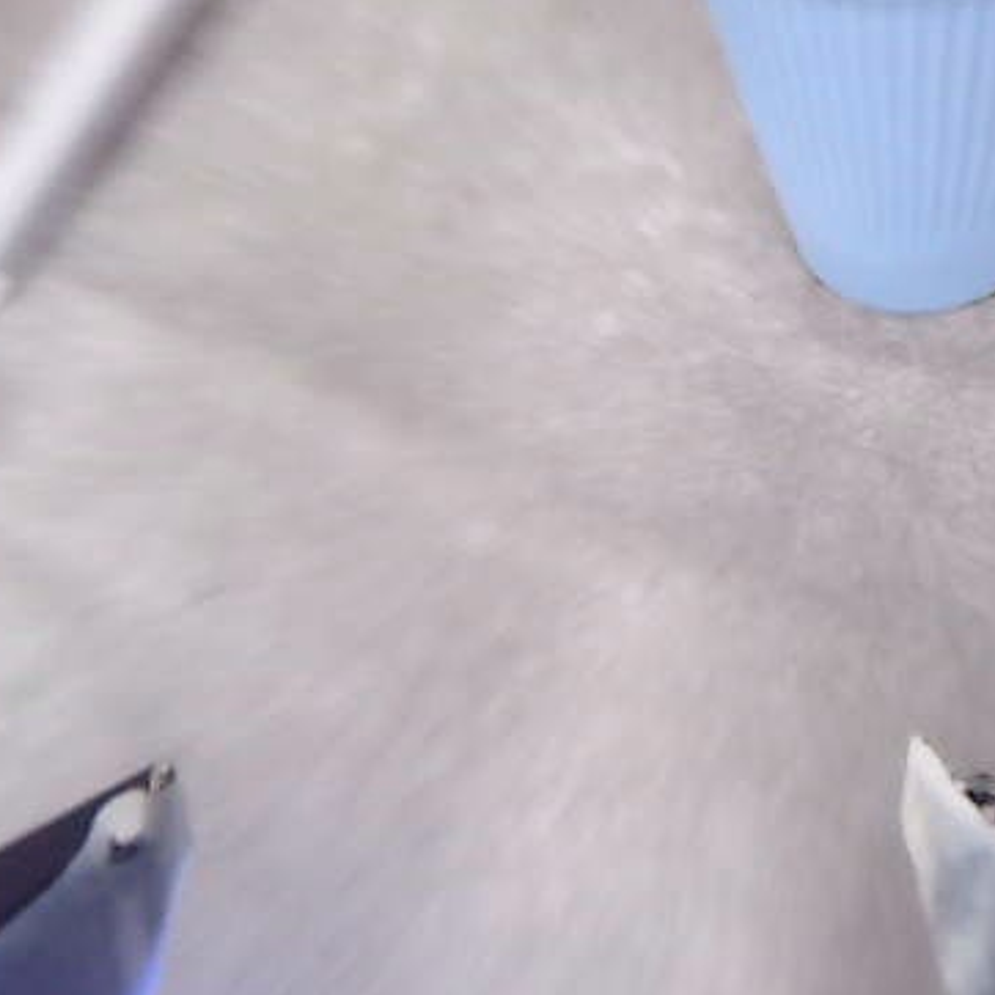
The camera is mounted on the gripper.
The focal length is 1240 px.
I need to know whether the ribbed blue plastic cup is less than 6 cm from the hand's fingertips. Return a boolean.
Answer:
False
